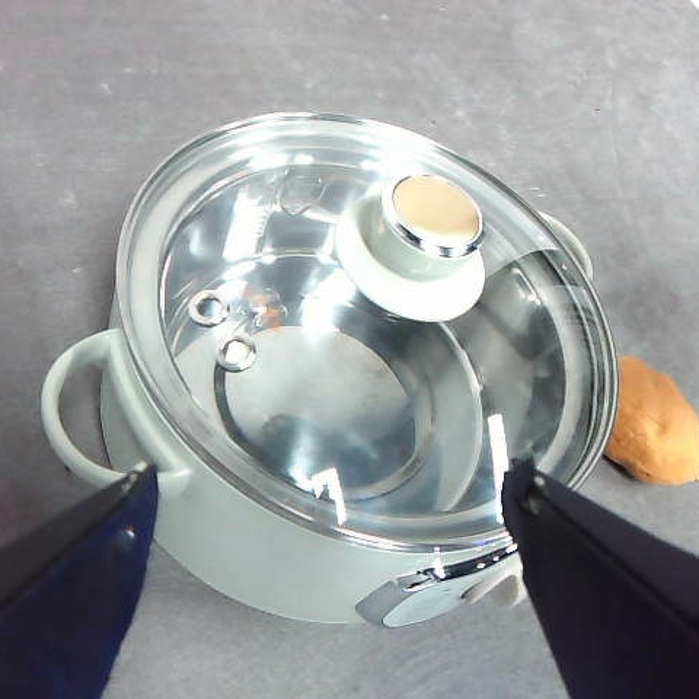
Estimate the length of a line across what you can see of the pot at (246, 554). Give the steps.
True size ≈ 27.0 cm
Edges: (218, 592), (463, 158)
Apparent size = √((463 - 218)² + (592 - 158)²) = 498 px
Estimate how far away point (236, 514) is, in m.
0.25
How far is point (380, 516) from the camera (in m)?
0.25
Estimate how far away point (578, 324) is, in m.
0.35
